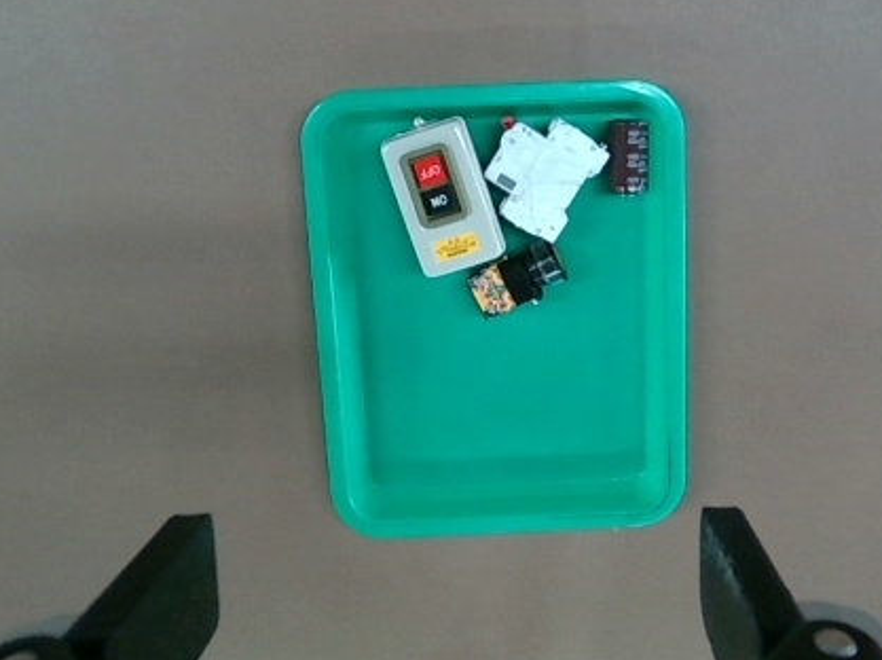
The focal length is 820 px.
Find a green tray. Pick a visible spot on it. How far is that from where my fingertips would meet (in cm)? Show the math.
Where the fingertips would meet: at (462, 526), depth ≈ 16.4 cm
Green tray: at (508, 441), depth ≈ 63.1 cm
Ahead = object depth - fingertip depth = 63.1 - 16.4 = 46.7 cm
Right of the fingertips ≈ 0.6 cm
Down from the fingertips ≈ 11.0 cm
Straight-line distance = √(ahead² + right² + down²) = √(46.7² + 0.6² + 11.0²) = 48.0 cm
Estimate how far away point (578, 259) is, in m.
0.605
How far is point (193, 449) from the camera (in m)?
0.631
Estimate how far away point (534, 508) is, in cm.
62.4
